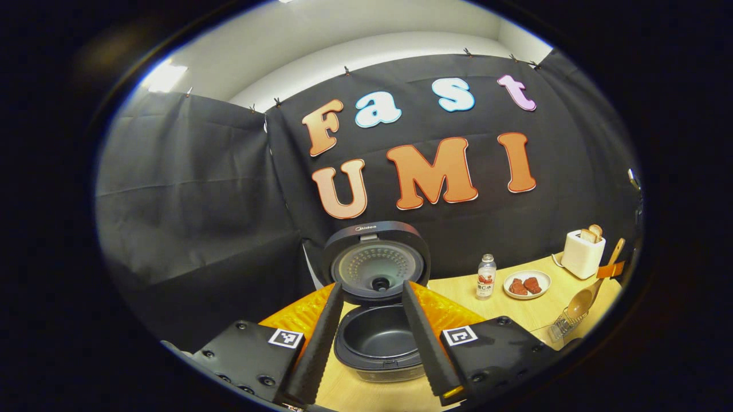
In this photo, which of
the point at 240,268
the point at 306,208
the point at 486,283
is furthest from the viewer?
the point at 306,208

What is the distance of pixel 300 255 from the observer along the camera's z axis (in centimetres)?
106.3

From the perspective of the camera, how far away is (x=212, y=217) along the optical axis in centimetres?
59.6

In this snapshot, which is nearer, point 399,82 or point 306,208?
point 399,82

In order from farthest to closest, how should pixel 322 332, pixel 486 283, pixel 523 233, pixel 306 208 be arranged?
pixel 306 208
pixel 523 233
pixel 486 283
pixel 322 332

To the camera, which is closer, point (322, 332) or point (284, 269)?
point (322, 332)

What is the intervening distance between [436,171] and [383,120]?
15.25 inches

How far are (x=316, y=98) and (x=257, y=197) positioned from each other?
76.4cm

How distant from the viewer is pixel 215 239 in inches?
23.04

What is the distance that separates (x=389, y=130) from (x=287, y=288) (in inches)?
43.35

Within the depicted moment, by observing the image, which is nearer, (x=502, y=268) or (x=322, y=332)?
(x=322, y=332)

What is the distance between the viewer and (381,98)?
0.794 meters

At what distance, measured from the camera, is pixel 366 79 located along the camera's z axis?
795 millimetres

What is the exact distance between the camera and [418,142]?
75.4 cm

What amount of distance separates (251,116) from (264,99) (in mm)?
326

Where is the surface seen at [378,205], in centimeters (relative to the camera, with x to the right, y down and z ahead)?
(5.7, -1.2, 88.2)

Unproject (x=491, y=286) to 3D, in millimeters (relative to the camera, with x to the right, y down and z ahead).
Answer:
(423, 305, 461)

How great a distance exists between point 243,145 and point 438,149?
3.472 feet

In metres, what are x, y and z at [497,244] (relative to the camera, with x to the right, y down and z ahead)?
(0.578, 0.183, 0.639)

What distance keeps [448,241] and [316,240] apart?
0.759 m

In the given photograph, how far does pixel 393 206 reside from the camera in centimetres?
84.9

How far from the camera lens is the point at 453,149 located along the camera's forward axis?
2.249ft

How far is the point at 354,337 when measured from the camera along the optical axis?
343 mm
